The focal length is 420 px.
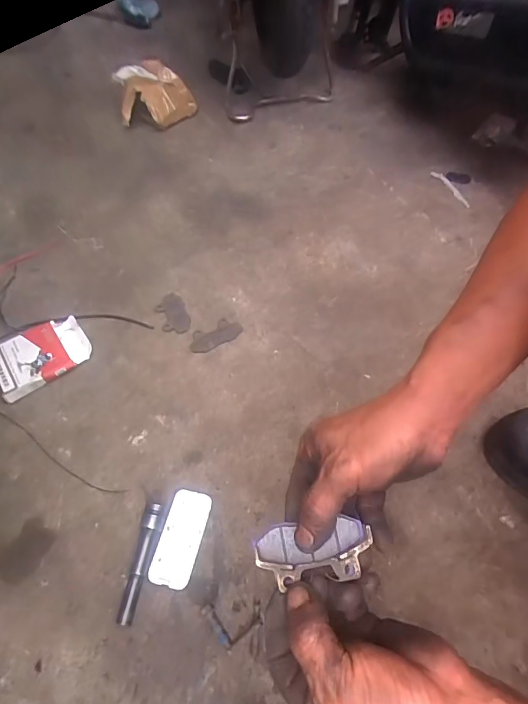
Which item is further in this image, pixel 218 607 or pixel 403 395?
pixel 218 607

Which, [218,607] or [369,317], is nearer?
[218,607]

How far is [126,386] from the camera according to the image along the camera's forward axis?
552 millimetres

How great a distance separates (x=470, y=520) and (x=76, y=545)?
41.1 centimetres

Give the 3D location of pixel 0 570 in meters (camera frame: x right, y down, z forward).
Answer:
(-0.272, 0.225, 0.433)

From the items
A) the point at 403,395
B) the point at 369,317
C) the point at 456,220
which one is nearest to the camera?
the point at 403,395

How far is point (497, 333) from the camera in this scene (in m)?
0.266

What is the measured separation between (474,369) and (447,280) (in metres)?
0.393

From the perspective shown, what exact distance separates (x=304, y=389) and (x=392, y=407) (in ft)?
0.884

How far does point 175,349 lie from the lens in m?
0.580

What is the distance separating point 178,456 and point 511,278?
14.94 inches

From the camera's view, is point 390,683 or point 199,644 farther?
point 199,644

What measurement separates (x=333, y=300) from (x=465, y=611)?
396 mm

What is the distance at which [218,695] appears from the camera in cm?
36.3

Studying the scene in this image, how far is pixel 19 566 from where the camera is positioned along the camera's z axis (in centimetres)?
43.4

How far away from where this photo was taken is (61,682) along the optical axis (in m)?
0.374

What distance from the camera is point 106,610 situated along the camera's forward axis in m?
0.406

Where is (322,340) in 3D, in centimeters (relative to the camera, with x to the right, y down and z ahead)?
(8.1, -1.5, 57.8)

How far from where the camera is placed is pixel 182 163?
83.6 centimetres

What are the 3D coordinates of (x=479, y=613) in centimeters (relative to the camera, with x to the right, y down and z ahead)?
(19.9, 24.1, 38.6)

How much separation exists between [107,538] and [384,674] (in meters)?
0.324

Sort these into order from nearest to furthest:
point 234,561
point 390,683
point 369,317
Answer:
point 390,683
point 234,561
point 369,317

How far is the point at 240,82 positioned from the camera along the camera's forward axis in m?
0.944
